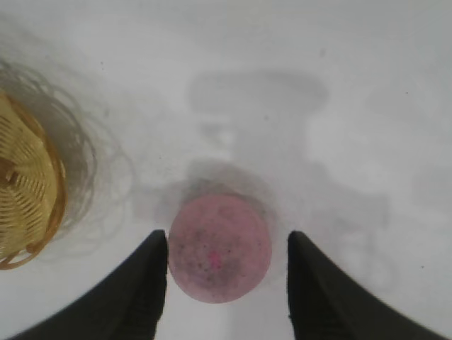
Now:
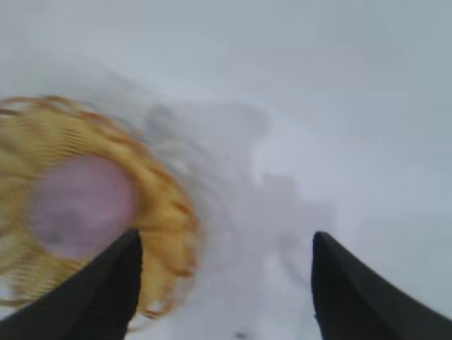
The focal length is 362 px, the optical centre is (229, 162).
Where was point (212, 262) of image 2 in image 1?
[106, 194]
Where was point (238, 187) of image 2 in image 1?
[123, 113]
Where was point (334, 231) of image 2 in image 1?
[228, 150]
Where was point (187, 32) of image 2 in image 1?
out of view
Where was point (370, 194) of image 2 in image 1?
[265, 106]
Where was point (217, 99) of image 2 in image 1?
[90, 19]
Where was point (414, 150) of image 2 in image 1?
[309, 50]
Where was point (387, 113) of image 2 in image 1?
[276, 11]
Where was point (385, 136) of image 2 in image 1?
[275, 39]
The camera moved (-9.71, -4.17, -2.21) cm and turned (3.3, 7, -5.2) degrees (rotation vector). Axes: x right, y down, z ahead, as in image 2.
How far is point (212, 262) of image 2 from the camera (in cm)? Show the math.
Same point in image 1: (106, 194)
Lens distortion: small
Without the rotation = (106, 194) rotated by (-3.3, -7, 5.2) degrees = (50, 203)
Parallax in x = 50 − 212 = -162 px
Pixels from centre = 50 − 229 = -179 px
Depth = (focal length × move right − pixels from centre × move ahead) ÷ parallax = (362 × (-9.71) − (-179) × (-2.21)) ÷ (-162) = (-3515.02 − 395.59) ÷ (-162) = -3910.61 ÷ (-162) = 24.1 cm
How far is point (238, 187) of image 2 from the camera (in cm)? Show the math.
Same point in image 1: (123, 113)
Lens distortion: small
Without the rotation = (123, 113) rotated by (-3.3, -7, 5.2) degrees = (78, 121)
Parallax in x = 78 − 238 = -160 px
Pixels from centre = 78 − 229 = -151 px
Depth = (focal length × move right − pixels from centre × move ahead) ÷ parallax = (362 × (-9.71) − (-151) × (-2.21)) ÷ (-160) = (-3515.02 − 333.71) ÷ (-160) = -3848.73 ÷ (-160) = 24.1 cm
